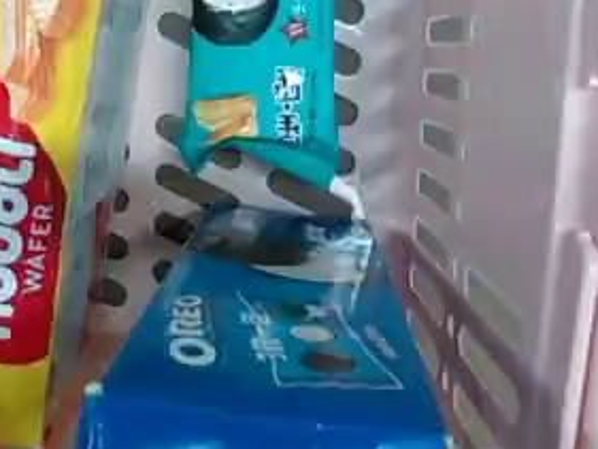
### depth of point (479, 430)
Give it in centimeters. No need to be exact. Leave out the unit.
21

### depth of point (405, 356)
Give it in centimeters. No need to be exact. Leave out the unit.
17

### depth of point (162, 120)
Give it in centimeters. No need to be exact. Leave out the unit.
30

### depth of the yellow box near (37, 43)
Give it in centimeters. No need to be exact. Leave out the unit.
20

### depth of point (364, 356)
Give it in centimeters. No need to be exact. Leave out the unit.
17

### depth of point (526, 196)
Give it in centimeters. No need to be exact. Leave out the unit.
18

